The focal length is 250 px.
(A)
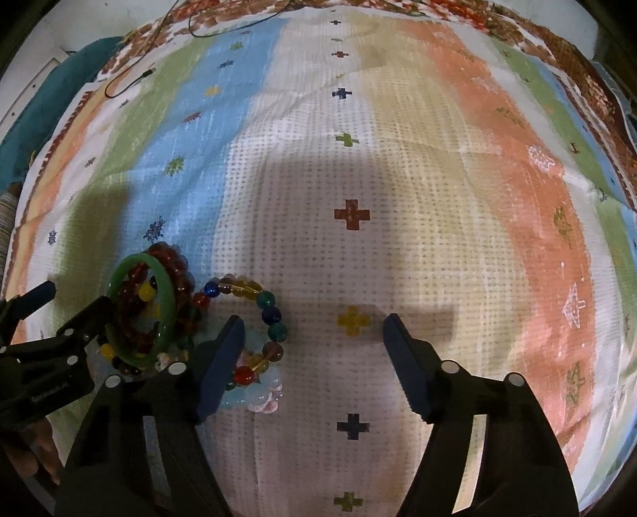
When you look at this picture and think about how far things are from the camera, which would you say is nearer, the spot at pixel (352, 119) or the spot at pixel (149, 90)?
The spot at pixel (352, 119) is nearer the lens.

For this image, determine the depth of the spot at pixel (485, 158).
Its depth is about 14.6 centimetres.

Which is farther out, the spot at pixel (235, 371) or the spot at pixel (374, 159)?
the spot at pixel (374, 159)

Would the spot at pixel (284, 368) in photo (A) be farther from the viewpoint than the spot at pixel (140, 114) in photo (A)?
nope

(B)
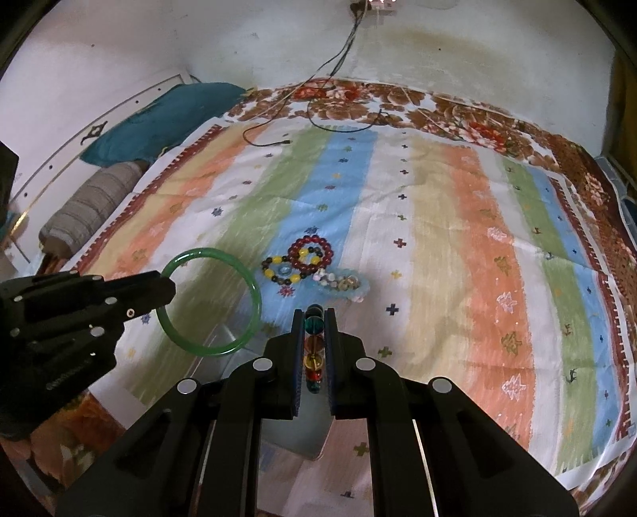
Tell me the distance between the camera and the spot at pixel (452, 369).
Somewhere near 23.7 centimetres.

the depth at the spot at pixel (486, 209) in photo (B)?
It's about 40.9 centimetres away.

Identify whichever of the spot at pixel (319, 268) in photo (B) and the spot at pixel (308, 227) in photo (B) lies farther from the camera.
My answer is the spot at pixel (308, 227) in photo (B).

